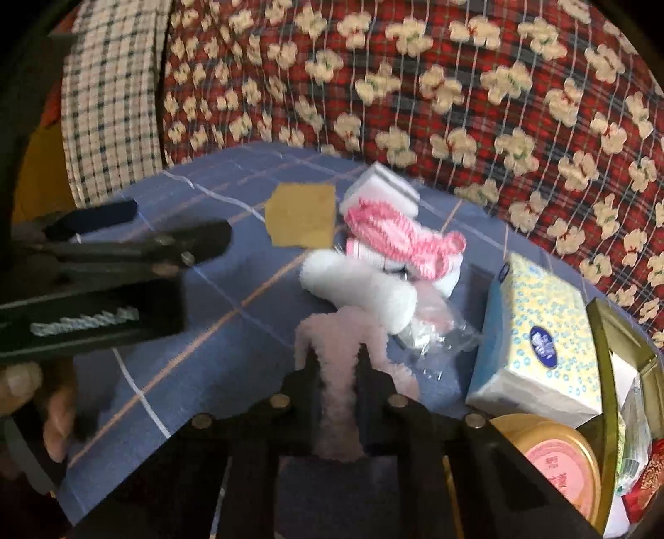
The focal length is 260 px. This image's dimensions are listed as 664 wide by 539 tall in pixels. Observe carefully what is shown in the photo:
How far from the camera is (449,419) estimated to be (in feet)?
0.23

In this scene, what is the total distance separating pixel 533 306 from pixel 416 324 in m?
0.08

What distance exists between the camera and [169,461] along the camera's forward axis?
0.04m

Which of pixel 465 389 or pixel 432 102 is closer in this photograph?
pixel 465 389

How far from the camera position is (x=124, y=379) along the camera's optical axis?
0.11m

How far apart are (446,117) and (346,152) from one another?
8.10 inches

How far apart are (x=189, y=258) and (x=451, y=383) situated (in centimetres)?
16.3

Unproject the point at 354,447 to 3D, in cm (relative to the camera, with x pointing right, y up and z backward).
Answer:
(0.8, -6.7, -9.0)

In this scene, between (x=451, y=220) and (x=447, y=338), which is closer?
(x=447, y=338)

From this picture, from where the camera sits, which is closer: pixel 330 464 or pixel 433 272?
pixel 330 464

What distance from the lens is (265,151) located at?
43.9cm

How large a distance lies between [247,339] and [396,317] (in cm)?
9.2

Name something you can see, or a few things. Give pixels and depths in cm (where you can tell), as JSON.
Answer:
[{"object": "fuzzy pale pink strip", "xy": [338, 373], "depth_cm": 10.4}, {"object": "tissue box", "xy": [540, 340], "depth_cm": 11.0}, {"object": "round gold-rimmed tin", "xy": [556, 460]}, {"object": "white fluffy roll", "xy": [361, 290], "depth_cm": 14.7}]

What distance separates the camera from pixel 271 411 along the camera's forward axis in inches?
2.81

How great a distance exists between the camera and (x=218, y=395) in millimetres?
123

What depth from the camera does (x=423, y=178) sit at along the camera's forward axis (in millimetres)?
389

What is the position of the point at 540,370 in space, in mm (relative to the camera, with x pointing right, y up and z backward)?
(109, -45, -97)

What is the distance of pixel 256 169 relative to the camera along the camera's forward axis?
35.8cm
